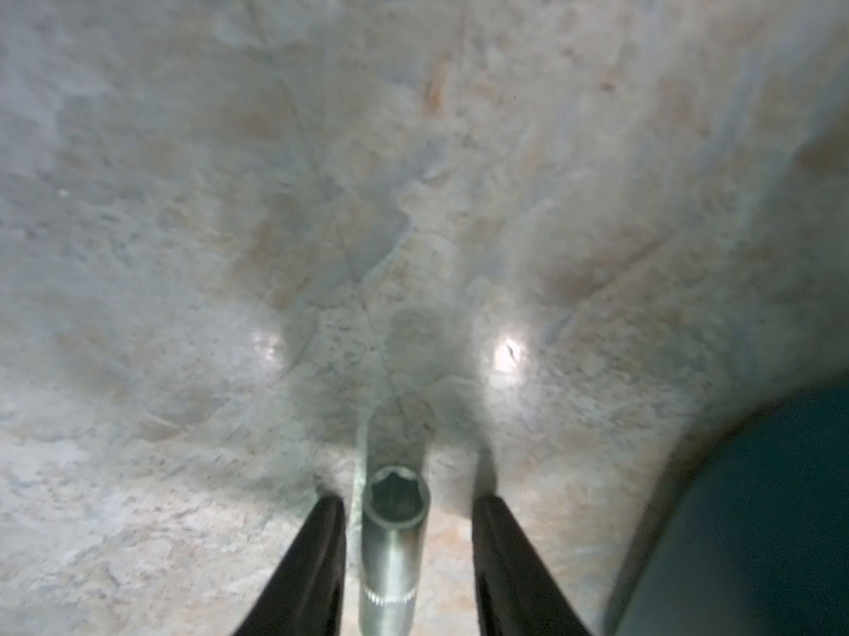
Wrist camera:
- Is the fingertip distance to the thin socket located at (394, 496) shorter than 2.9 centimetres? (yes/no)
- yes
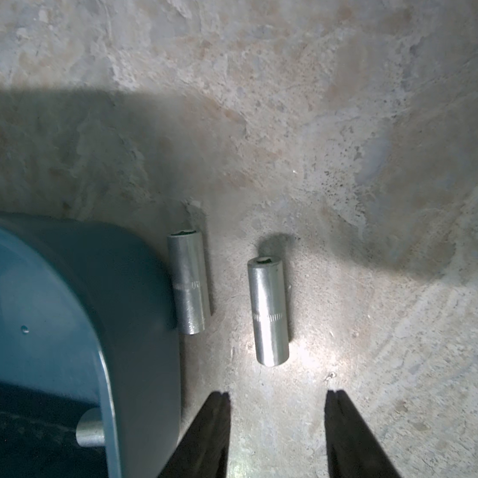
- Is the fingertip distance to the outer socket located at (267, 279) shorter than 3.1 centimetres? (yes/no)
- no
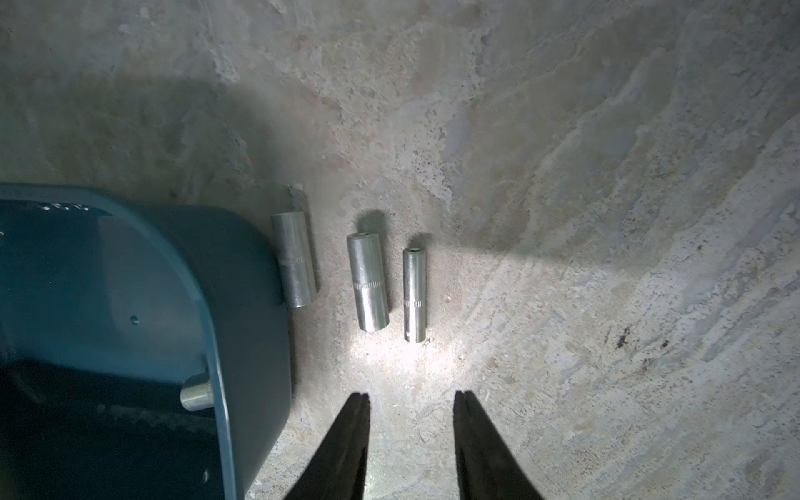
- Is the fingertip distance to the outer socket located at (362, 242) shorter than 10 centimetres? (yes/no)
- yes
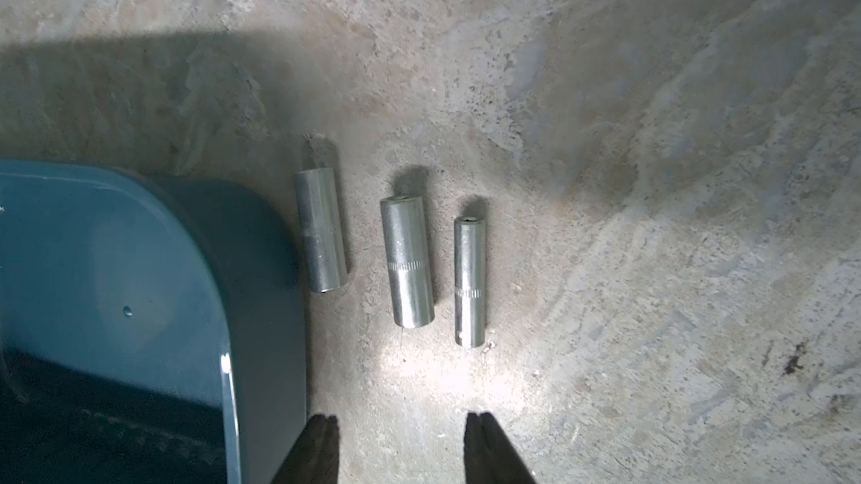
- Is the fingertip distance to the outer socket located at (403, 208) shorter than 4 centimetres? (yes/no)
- no
